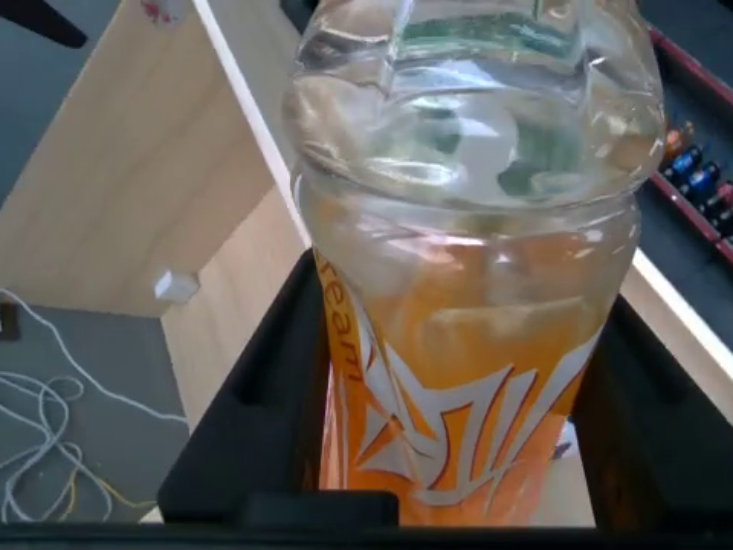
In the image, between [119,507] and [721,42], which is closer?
[119,507]

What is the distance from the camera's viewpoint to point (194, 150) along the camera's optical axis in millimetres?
1254

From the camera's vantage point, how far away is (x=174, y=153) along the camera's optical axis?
1.24 meters

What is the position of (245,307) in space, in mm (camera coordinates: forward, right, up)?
(1469, -346, -94)

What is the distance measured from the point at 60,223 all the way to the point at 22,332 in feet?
1.13

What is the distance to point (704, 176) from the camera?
75.36 inches

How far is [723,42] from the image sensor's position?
6.467ft

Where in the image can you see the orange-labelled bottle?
[471, 306]

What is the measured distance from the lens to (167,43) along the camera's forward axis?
1.04m

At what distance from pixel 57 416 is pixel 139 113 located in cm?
77.4

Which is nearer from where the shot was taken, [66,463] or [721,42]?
[66,463]

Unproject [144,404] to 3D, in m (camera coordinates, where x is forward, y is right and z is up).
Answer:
(1.473, -0.627, -0.366)

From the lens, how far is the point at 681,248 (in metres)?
2.02

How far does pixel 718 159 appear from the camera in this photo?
189.7 centimetres

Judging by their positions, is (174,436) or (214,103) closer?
(214,103)

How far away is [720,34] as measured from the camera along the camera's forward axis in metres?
1.98

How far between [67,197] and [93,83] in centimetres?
30.2

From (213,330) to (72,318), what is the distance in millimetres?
393
